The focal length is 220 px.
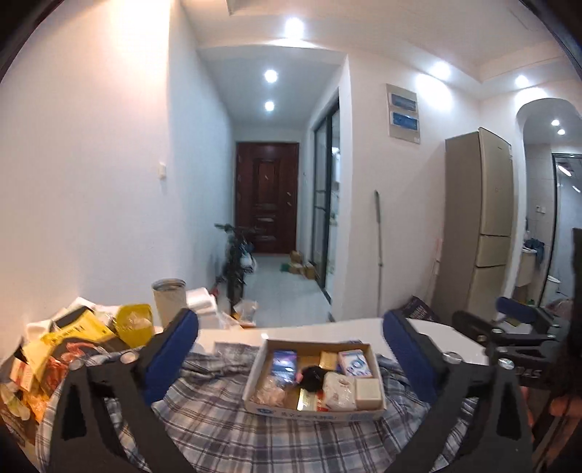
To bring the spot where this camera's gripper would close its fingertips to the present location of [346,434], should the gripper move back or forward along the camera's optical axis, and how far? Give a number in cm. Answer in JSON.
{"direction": "forward", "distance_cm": 12.8}

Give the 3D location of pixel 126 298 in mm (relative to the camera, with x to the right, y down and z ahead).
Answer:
(-757, 244, 807)

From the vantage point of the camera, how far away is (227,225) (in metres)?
2.014

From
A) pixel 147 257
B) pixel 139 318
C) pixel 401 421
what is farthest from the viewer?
pixel 147 257

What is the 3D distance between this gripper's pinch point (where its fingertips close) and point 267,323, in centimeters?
198.0

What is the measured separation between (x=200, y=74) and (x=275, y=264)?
9.867 feet

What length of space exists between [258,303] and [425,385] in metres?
2.419

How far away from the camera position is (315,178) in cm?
309.2

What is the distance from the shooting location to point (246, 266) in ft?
9.219

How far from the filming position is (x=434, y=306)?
172.9 centimetres

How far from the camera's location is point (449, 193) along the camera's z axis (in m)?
1.554

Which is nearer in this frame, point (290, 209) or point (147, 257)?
point (147, 257)

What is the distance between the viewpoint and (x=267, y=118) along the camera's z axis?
10.863 feet

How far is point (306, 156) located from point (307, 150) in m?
0.160

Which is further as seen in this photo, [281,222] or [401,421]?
[281,222]

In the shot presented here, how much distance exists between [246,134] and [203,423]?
14.166 feet

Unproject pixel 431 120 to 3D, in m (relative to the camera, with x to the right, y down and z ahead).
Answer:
(1.246, -1.106, 1.467)

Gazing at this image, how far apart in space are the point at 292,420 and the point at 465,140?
6.717 ft

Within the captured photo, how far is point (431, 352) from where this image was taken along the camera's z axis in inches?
2.79

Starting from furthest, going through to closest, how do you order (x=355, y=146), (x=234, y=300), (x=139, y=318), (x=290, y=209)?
(x=290, y=209) → (x=234, y=300) → (x=355, y=146) → (x=139, y=318)

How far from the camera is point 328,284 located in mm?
2835

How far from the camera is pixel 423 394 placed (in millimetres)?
64

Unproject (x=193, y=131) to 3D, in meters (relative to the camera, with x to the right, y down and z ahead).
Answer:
(-0.830, -0.974, 1.602)

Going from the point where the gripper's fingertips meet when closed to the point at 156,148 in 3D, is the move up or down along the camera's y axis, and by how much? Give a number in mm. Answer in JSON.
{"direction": "up", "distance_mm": 591}

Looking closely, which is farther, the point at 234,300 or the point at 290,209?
the point at 290,209

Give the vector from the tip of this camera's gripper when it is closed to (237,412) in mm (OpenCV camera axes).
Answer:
(-93, 257, 171)

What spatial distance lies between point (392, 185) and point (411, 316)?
107.8 centimetres
